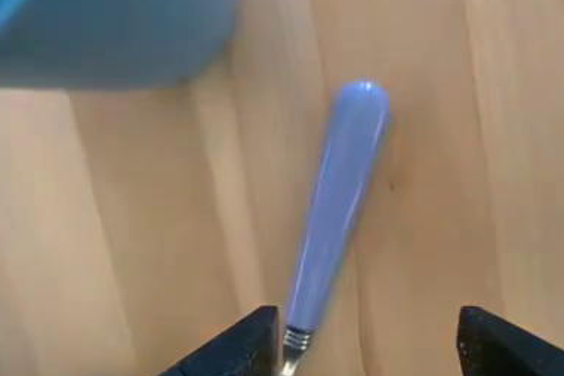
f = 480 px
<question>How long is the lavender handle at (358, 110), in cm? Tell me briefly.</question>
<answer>Maybe 9.1 cm.</answer>
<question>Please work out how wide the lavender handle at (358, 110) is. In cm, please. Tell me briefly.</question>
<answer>1.7 cm or so.</answer>
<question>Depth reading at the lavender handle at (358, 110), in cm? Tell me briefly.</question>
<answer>The camera is 16.0 cm from the lavender handle at (358, 110).</answer>
